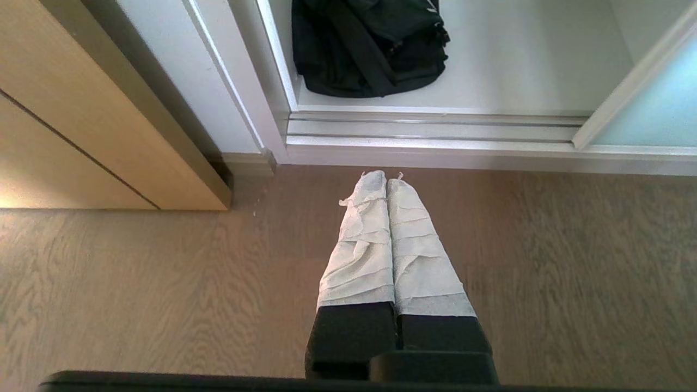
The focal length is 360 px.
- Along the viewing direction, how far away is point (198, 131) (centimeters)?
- 68.5 cm, roughly.
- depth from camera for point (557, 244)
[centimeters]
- Somewhere near 73.2 cm.
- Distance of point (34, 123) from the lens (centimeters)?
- The camera is 48.7 cm from point (34, 123).
